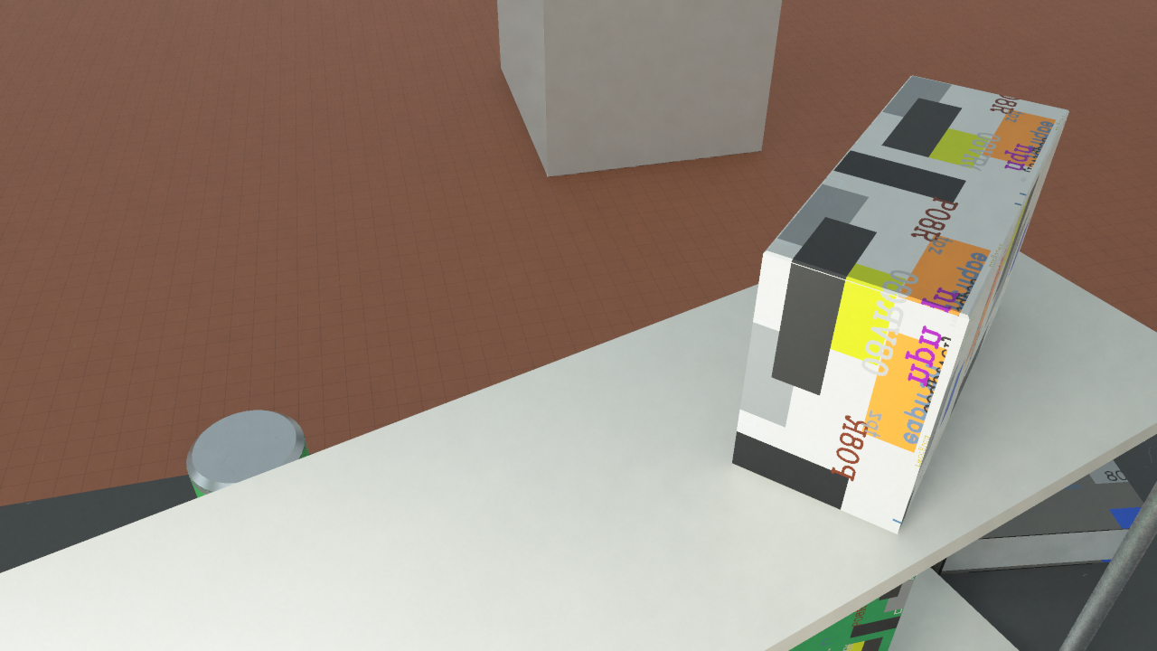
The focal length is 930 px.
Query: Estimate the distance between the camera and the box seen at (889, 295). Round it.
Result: 0.28 meters
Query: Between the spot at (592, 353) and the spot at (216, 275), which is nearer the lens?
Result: the spot at (592, 353)
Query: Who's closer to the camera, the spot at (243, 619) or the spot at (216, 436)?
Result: the spot at (243, 619)
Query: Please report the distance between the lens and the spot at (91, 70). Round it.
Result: 2.98 meters
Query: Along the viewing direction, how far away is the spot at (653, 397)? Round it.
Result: 0.38 meters
